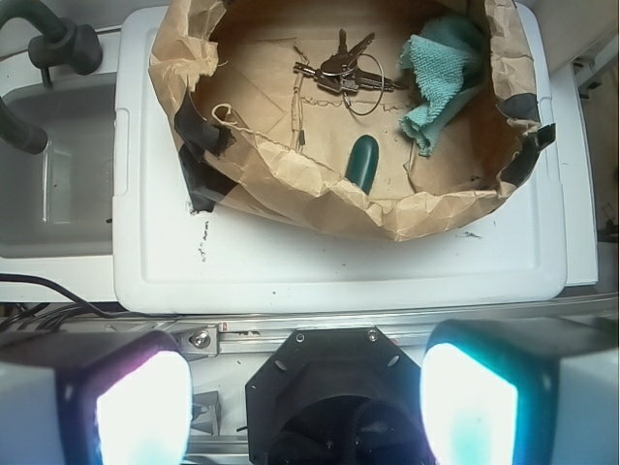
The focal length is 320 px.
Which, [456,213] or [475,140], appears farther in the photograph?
[475,140]

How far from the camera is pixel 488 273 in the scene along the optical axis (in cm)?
27.9

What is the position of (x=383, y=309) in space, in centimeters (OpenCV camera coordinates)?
(7.9, 6.5, 28.4)

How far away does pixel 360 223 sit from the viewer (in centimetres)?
20.4

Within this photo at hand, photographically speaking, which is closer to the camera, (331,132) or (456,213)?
(456,213)

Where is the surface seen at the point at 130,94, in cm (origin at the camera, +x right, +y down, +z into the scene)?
(-16.4, -14.2, 30.9)

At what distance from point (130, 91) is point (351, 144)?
0.23 metres

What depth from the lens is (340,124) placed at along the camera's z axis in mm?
289

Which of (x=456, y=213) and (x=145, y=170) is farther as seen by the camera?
(x=145, y=170)

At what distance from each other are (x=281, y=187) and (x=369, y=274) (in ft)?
0.42

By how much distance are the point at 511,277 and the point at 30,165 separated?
49.2 centimetres

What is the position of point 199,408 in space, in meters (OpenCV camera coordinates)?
(-0.087, 0.155, 0.282)

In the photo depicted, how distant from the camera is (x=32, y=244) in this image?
31.4 cm

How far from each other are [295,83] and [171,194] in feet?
0.51

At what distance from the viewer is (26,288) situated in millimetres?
312

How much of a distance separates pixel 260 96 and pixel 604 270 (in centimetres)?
36.6

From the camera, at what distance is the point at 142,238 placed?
302 millimetres

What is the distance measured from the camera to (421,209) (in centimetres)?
19.6

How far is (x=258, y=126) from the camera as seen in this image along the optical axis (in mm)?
294

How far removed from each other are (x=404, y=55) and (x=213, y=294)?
0.886ft

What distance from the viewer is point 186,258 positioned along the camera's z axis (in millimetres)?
298
